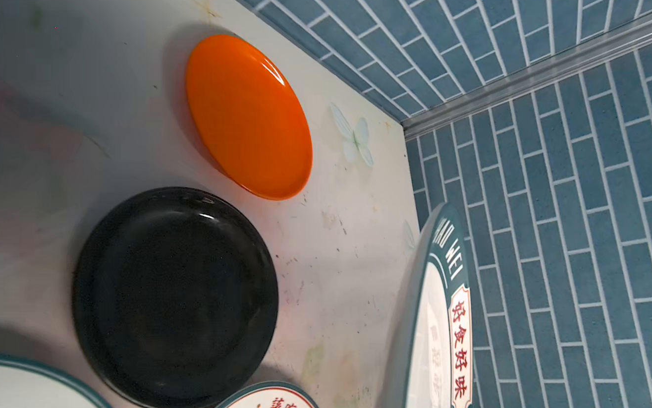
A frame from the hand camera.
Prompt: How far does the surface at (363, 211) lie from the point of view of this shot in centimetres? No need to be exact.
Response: Approx. 51 centimetres.

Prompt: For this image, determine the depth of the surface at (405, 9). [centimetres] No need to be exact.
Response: Approx. 47 centimetres.

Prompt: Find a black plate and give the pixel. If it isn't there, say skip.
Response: (177, 297)

